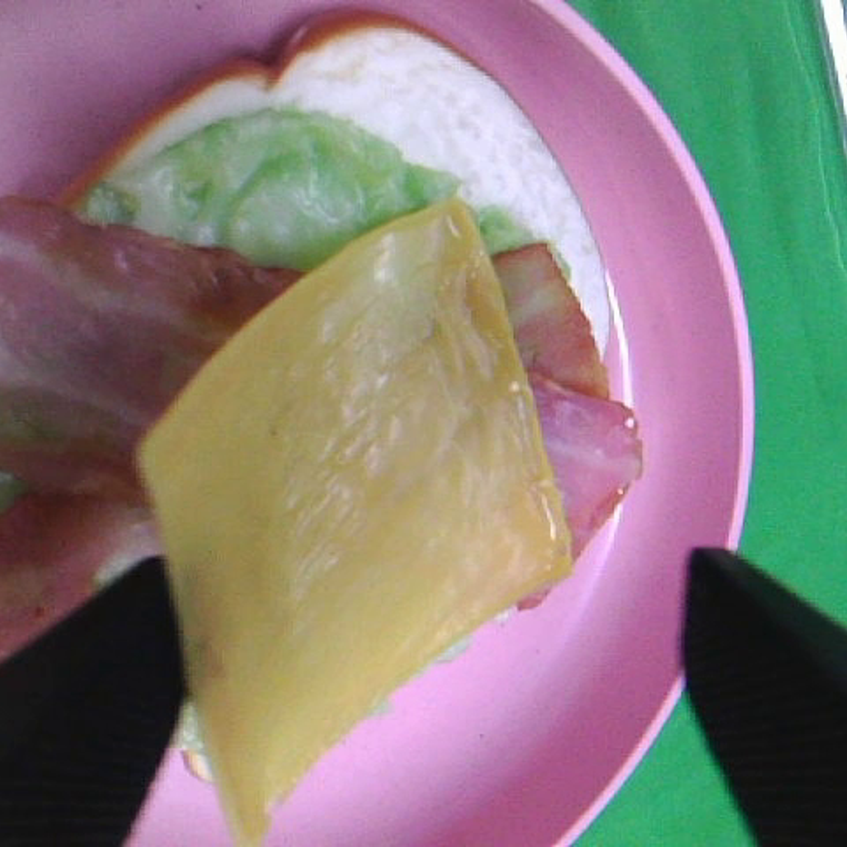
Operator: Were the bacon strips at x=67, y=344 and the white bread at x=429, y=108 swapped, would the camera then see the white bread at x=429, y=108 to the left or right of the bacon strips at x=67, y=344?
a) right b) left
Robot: b
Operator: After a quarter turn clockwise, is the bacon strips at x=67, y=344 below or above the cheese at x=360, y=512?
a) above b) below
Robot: a
